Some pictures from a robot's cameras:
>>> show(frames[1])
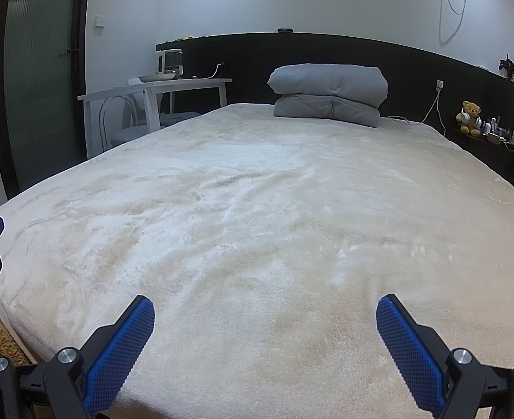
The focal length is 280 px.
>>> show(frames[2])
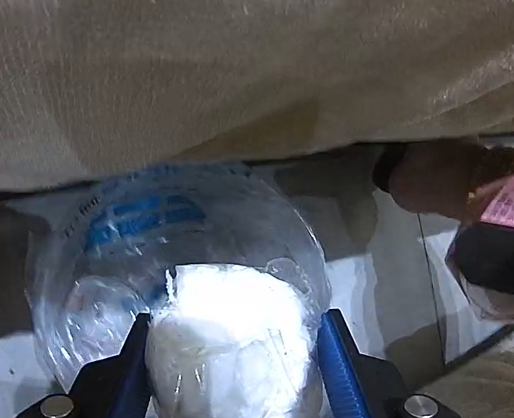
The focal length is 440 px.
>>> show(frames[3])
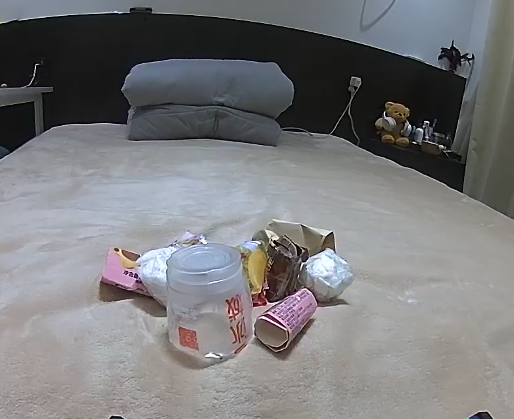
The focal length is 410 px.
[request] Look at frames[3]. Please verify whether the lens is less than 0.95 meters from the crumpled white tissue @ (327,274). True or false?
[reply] True
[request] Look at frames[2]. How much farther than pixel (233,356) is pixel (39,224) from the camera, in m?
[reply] Looks like 0.34 meters.
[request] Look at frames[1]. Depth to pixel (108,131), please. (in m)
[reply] 1.55 meters.
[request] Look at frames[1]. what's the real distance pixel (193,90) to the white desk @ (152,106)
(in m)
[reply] roughly 0.98 meters
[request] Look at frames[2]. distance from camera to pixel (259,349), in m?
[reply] 0.10 meters from the camera.
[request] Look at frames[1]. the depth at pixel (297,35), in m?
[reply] Approximately 1.69 meters.
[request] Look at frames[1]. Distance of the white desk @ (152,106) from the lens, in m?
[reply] Its depth is about 1.21 meters.
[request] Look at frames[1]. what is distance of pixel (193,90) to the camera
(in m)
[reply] Looks like 2.07 meters.
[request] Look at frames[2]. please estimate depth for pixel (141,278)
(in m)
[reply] About 0.45 meters from the camera.
